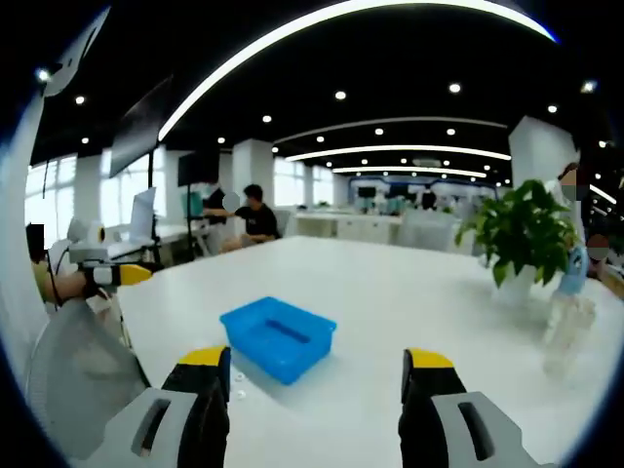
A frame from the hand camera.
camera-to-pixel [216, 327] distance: 14.5 inches.
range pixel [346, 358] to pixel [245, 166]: 155.4 inches.
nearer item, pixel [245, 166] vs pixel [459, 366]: Pixel [459, 366].
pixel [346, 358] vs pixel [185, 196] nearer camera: Pixel [346, 358].
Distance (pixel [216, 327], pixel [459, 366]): 18.0 inches.
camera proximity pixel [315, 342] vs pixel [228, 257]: Pixel [315, 342].
